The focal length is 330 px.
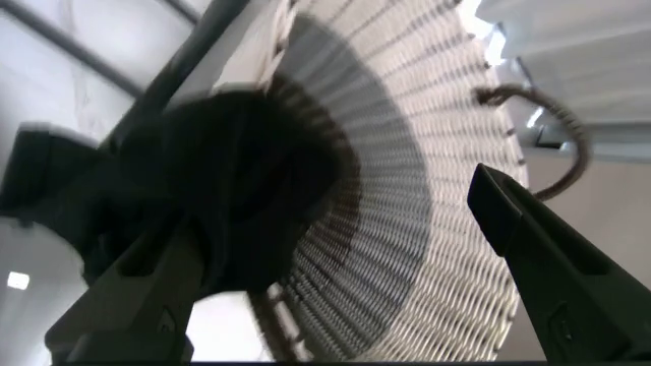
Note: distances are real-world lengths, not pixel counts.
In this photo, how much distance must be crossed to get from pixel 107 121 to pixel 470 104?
1.750 feet

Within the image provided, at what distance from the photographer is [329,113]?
54.6cm

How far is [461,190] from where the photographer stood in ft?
1.44

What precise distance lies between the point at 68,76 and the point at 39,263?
0.946 feet

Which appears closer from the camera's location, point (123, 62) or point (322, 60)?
point (322, 60)

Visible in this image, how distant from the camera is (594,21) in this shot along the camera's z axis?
91.9 centimetres

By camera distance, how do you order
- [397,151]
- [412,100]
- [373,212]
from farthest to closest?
[373,212] > [397,151] > [412,100]

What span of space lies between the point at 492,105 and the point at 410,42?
0.11m

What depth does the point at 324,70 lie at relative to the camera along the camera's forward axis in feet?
1.48

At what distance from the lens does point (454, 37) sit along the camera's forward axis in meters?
0.31

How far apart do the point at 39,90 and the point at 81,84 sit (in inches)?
2.10

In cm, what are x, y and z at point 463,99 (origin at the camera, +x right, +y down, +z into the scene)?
(15.3, -9.1, 35.5)

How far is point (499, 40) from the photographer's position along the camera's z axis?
1106 millimetres

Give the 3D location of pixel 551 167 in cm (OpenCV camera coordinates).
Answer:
(75.4, -4.9, 106.5)

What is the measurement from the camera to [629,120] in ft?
3.93

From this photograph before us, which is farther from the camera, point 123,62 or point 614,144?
point 614,144

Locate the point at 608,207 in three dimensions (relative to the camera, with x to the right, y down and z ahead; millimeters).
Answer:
(825, 74, 928)

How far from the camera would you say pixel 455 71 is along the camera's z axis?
339mm

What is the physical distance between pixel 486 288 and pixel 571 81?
1173 mm

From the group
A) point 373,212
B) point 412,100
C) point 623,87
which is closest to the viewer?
point 412,100

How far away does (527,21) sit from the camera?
1025 millimetres

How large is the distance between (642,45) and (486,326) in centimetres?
109.4

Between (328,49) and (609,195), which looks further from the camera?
(609,195)
